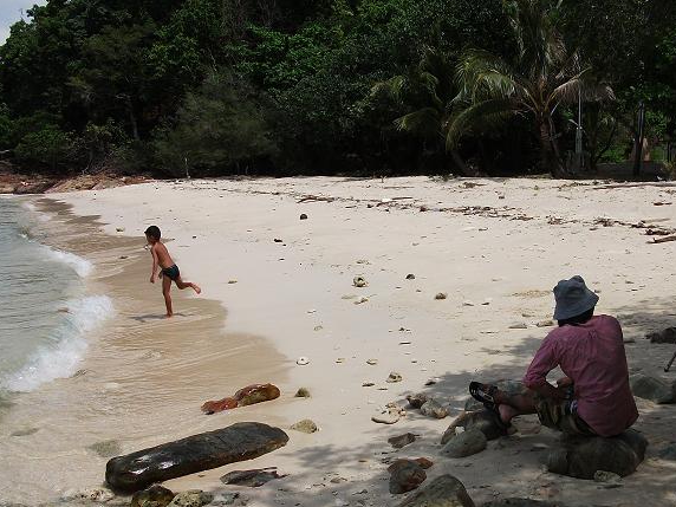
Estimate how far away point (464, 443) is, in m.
5.14
